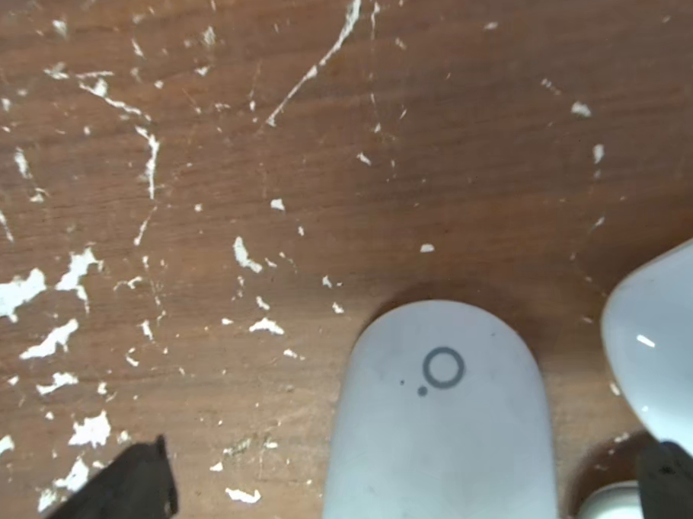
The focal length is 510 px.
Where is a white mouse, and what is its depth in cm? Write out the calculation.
Position in the image: (440, 516)
Opposite edges: (327, 477), (555, 477)
Span in the image = 555 − 327 = 228 px
Physical span ≈ 5.8 cm
Depth = focal length × physical span / span in the image = 510 × 5.8 / 228 = 13.0 cm
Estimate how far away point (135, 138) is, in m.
0.164
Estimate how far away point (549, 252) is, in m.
0.151
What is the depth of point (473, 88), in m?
0.152
